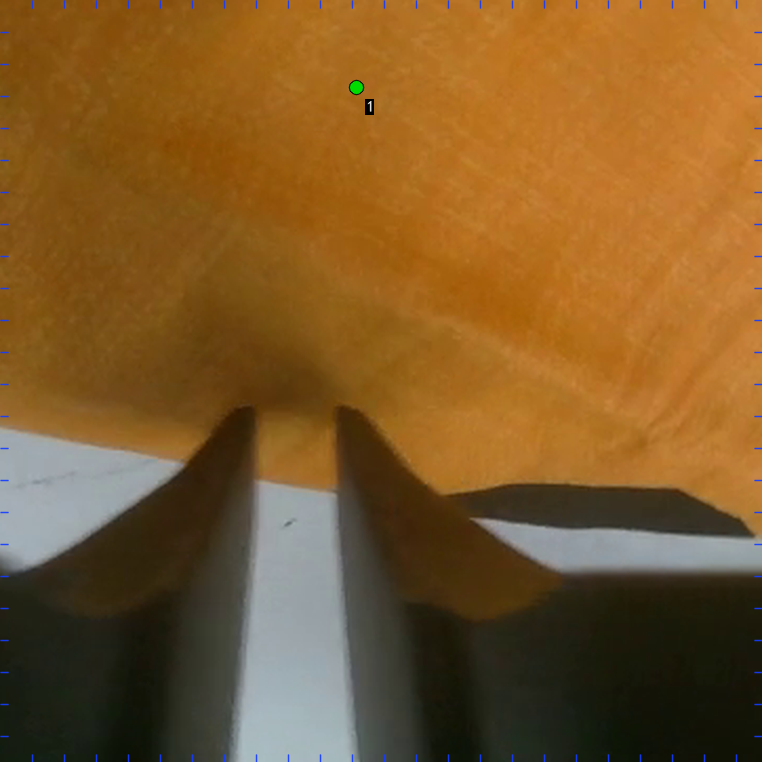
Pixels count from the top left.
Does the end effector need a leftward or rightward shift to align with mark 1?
Right.
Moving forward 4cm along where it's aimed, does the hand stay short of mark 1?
Nope.
